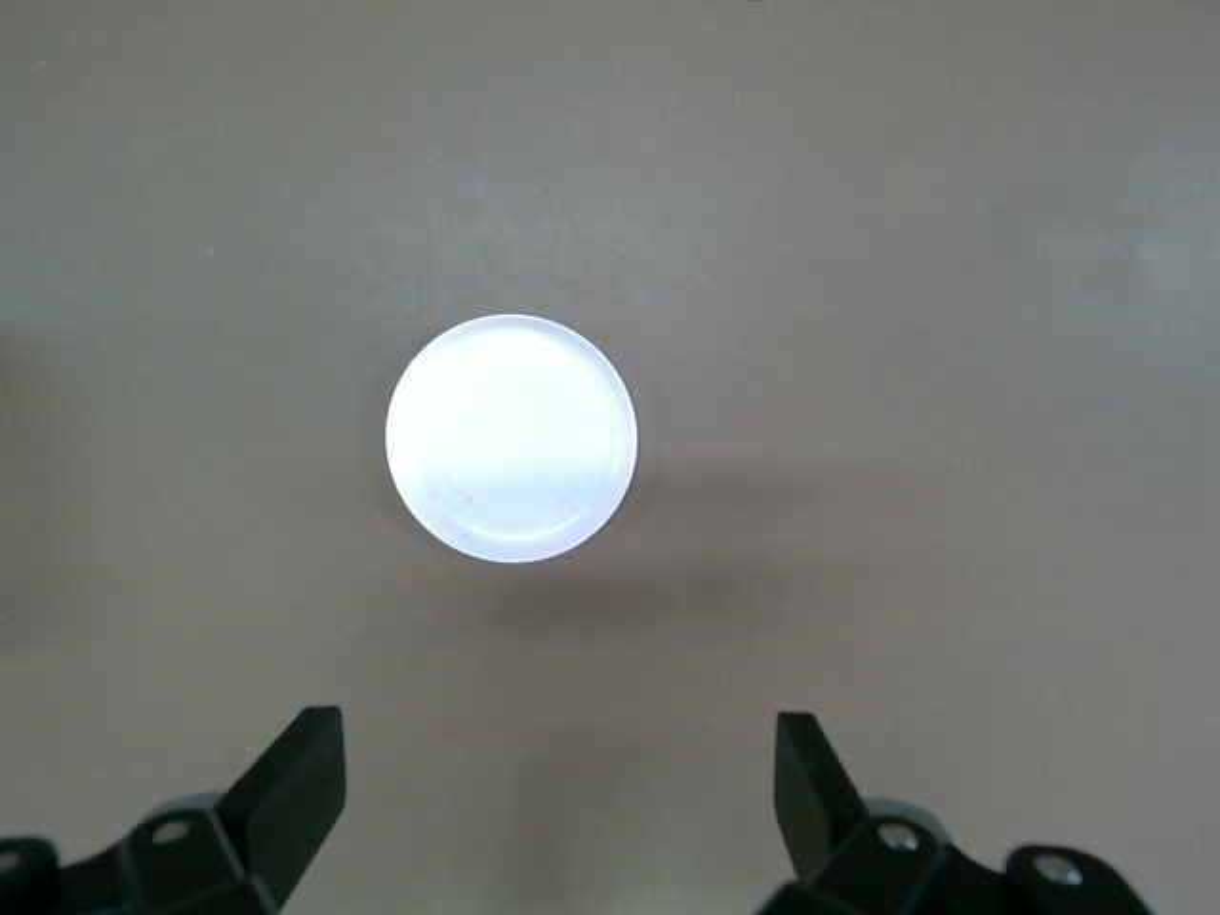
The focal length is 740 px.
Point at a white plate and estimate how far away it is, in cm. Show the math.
Pixel: (513, 439)
Edge pixels: (386, 439), (637, 439)
Size in the image = 637 − 386 = 251 px
True size ≈ 18.8 cm
Depth = focal length × true size ÷ size in the image = 740 × 18.8 ÷ 251 = 55.4 cm
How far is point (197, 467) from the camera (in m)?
0.556
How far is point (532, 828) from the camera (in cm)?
60.9
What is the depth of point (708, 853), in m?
0.620
